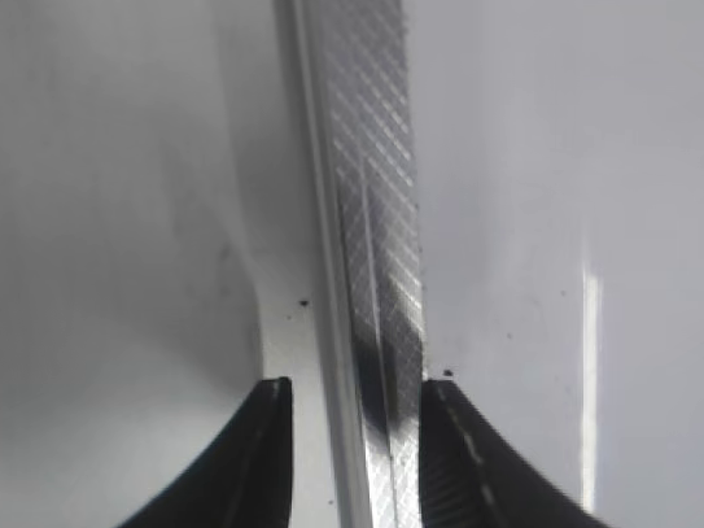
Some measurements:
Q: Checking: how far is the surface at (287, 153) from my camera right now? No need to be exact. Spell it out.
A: eleven centimetres
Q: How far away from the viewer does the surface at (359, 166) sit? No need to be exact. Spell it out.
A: eleven centimetres
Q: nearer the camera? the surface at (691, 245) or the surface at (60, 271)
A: the surface at (60, 271)
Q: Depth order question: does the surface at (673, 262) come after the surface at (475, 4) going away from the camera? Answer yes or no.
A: yes
